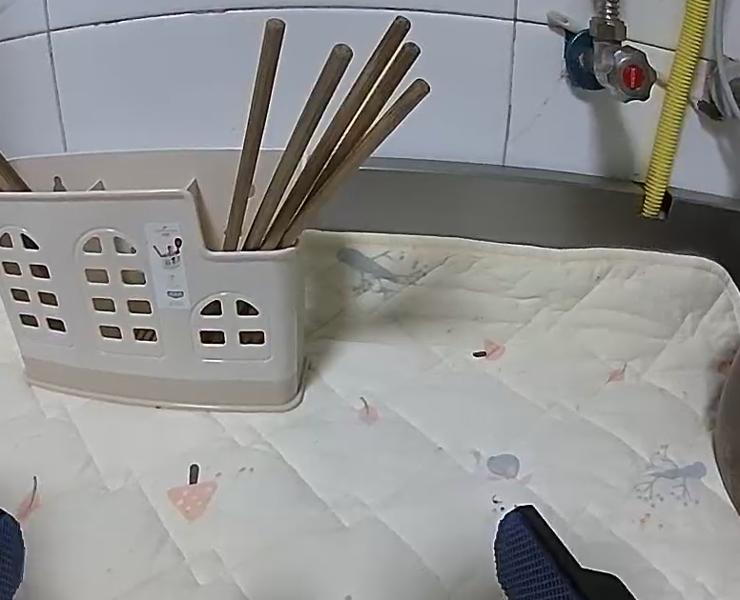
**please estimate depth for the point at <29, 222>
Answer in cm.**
27.9 centimetres.

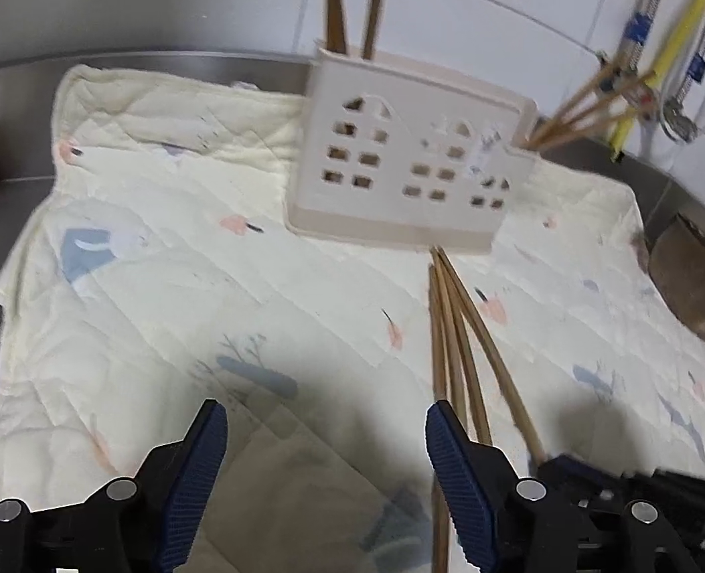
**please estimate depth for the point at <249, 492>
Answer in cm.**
16.6 centimetres.

